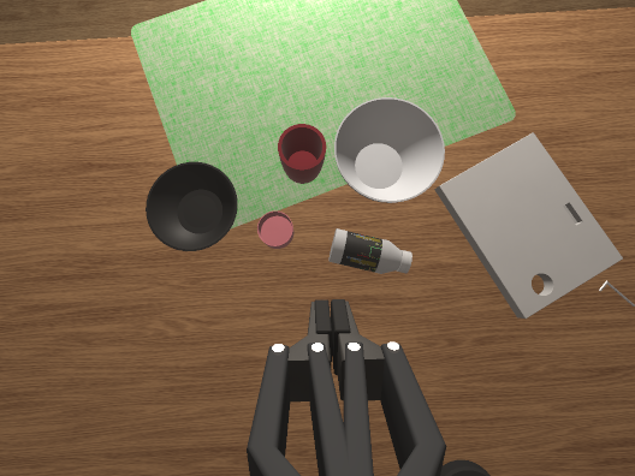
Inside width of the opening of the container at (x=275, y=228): 4.6 centimeters
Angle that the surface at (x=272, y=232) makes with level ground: 0°
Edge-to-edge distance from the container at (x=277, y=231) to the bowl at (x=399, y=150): 9.0 centimeters
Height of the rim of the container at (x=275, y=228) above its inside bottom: 3.1 centimeters
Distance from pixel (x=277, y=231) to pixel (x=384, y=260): 15.6 centimeters
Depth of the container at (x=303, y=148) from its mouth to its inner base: 7.2 centimeters
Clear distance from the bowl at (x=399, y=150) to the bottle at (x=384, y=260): 4.9 centimeters
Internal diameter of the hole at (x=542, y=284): 3.1 centimeters
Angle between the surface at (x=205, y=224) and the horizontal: 2°
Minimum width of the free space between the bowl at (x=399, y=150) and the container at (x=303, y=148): 1.1 centimeters
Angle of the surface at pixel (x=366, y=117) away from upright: 24°
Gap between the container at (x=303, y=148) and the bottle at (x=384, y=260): 8.0 centimeters
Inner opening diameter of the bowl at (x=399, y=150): 14.0 centimeters
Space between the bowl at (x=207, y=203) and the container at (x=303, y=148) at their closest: 7.2 centimeters
